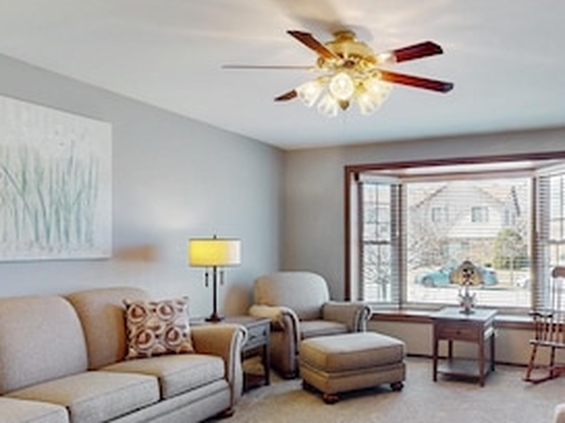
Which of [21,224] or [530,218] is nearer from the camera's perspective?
[21,224]

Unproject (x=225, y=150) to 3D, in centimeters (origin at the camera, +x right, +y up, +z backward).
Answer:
(-50, 58, -536)

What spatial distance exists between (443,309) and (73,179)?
365 cm

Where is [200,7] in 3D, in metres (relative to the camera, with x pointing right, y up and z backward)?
(-0.35, 0.95, -2.65)

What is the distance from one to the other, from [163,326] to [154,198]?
4.12ft

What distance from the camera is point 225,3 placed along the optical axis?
2.59m

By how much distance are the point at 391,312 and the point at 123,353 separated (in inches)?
118

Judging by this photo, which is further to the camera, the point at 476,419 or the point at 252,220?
the point at 252,220

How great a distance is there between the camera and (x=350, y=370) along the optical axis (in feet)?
12.9

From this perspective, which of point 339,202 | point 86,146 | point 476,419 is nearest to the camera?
point 476,419

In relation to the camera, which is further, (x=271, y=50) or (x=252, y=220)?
(x=252, y=220)

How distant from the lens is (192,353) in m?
3.75

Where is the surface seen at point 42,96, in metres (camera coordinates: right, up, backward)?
(-1.51, 0.73, -3.83)

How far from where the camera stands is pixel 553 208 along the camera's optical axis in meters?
4.86

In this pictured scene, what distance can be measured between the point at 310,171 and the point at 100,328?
317 cm

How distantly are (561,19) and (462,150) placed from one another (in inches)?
109

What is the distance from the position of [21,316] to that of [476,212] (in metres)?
4.16

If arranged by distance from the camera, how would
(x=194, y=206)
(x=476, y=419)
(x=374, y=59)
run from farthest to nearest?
(x=194, y=206) → (x=476, y=419) → (x=374, y=59)

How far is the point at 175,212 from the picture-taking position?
477 cm

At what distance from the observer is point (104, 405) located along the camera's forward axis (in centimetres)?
285

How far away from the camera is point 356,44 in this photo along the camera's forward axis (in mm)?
2717

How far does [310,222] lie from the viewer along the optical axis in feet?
19.9

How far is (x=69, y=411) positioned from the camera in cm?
272
